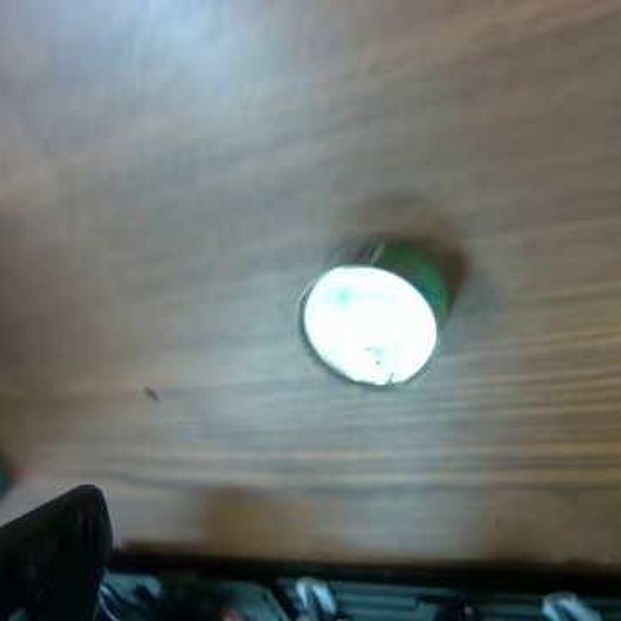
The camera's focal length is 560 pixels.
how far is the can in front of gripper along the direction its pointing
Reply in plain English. The approach-axis offset between the TCP and the can is 0.175 meters.
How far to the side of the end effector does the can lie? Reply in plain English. Measured sideways from the fingers, the position of the can is 0.003 meters left.
